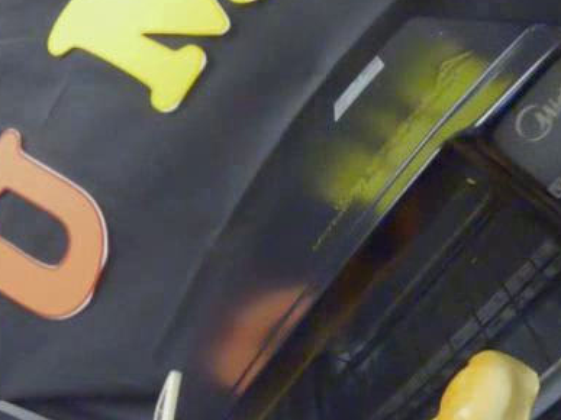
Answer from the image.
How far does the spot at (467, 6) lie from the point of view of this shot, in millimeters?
approx. 584 millimeters
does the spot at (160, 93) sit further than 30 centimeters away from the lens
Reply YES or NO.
YES
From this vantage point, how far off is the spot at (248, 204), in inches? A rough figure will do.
approx. 29 inches
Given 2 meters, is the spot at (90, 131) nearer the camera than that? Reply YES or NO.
YES
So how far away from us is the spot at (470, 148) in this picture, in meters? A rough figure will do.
approx. 0.14 meters
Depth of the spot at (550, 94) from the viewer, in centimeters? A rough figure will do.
approx. 13 centimeters
